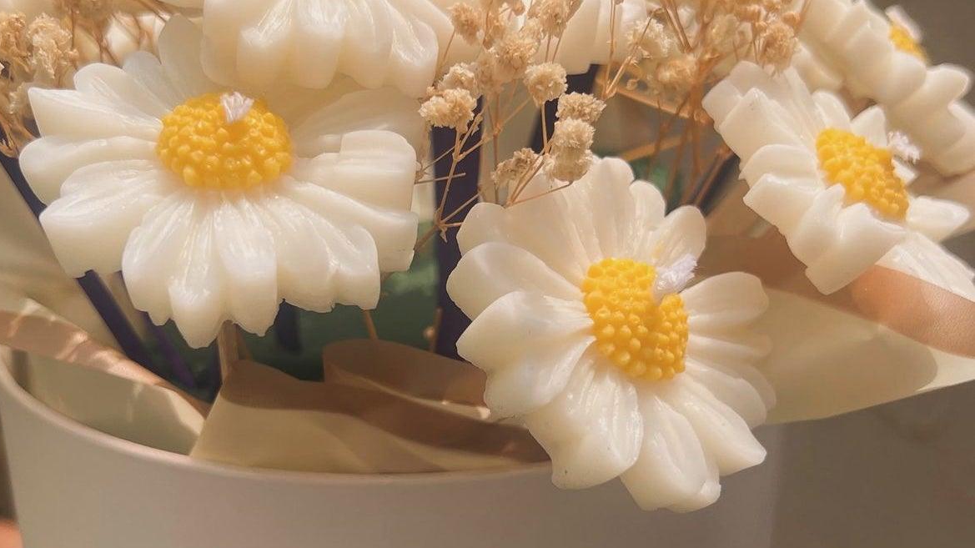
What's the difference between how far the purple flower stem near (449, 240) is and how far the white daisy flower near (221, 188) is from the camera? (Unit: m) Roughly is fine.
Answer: 0.04 m.
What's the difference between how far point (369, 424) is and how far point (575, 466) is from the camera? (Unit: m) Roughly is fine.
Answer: 0.04 m.
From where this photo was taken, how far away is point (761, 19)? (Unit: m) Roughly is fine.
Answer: 0.27 m.
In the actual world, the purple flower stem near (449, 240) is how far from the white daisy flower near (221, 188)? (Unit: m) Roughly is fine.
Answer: 0.06 m.
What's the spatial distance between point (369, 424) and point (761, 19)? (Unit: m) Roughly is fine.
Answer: 0.12 m.
